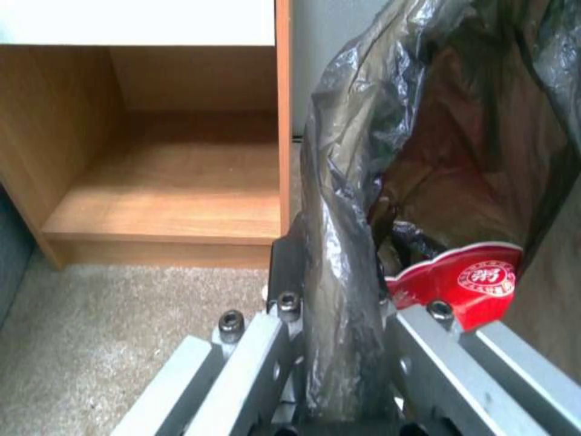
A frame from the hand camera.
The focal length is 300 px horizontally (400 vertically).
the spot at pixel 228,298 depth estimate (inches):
18
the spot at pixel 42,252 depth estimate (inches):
20
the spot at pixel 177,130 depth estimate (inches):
25
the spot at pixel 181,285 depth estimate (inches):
19
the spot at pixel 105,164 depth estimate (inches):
22
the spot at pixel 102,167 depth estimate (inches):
22
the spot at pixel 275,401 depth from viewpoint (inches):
4
